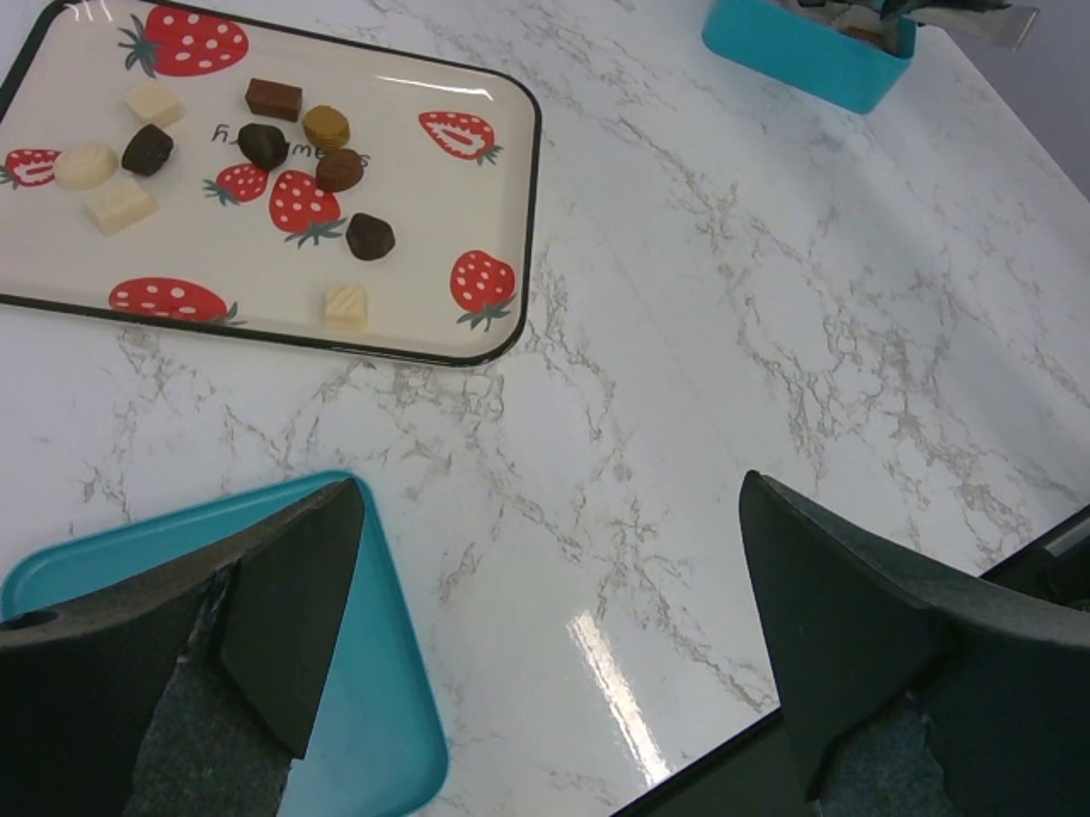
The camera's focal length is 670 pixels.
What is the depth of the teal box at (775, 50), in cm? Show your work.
True size ≈ 17.8 cm
Opposite edges: (704, 40), (903, 70)
Apparent size = sqrt((903 - 704)^2 + (70 - 40)^2) = 201 px
Distance = focal length * true size / apparent size = 670 * 17.8 / 201 = 59.3 cm
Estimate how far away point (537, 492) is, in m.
0.417
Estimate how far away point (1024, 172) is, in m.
0.655
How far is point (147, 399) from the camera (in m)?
0.386
